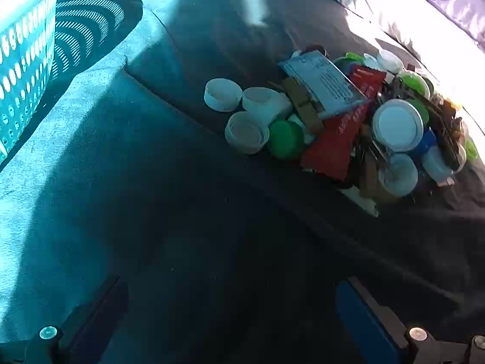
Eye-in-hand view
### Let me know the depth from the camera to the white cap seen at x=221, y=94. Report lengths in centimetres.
Roughly 19.7 cm.

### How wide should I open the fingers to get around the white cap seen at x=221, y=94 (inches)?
Roughly 1.1 in.

